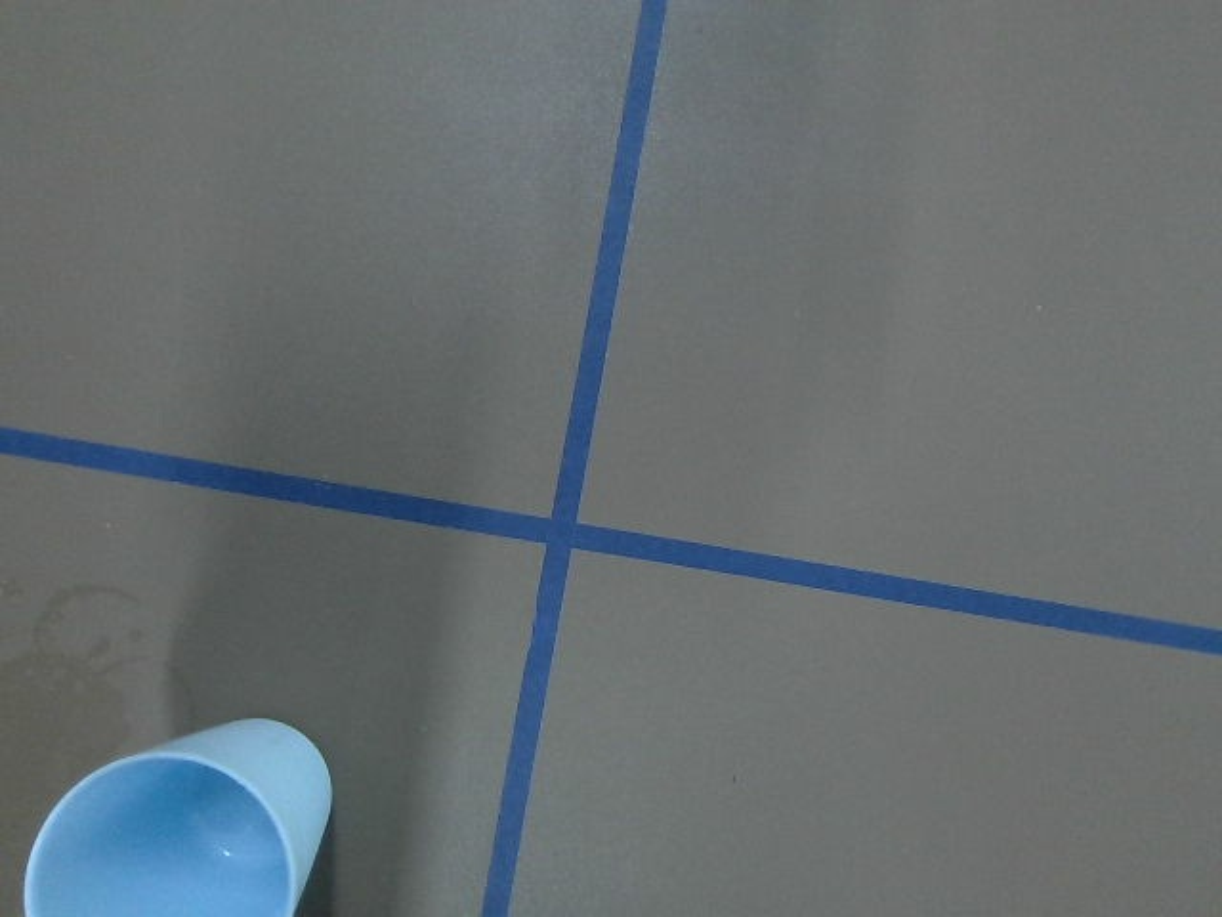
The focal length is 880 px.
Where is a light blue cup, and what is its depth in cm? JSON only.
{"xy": [197, 826], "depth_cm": 32.7}
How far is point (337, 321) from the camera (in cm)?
34.0
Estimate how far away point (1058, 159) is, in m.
0.360
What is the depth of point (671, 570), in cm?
34.6
